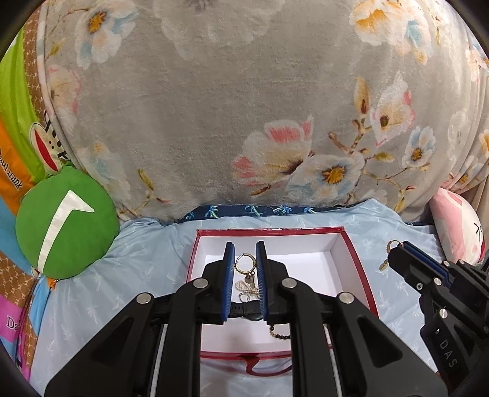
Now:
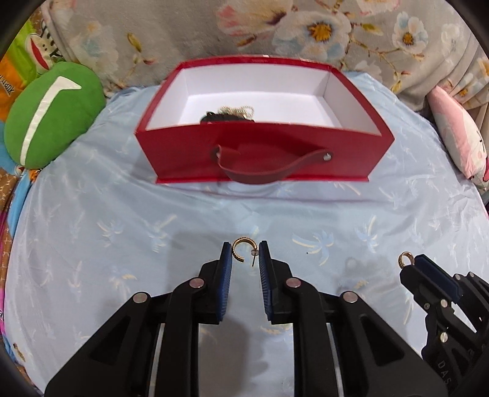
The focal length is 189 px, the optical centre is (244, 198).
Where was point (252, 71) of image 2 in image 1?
[267, 241]
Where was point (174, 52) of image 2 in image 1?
[187, 195]
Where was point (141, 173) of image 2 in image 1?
hidden
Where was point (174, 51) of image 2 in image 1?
[187, 194]
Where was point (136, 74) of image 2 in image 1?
[149, 207]
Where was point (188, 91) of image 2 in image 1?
[205, 251]
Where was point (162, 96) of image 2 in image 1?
hidden
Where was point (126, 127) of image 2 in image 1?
[148, 282]
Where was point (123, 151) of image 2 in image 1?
hidden
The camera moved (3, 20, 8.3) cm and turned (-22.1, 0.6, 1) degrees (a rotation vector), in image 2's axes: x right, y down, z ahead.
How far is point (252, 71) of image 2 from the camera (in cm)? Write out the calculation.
Match in image 1: (267, 241)
Lens distortion: too large to triangulate
Depth by eye ~ 32.7 cm
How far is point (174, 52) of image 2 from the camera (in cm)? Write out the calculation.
Match in image 1: (187, 195)
Lens distortion: too large to triangulate
Depth by eye ~ 35.8 cm
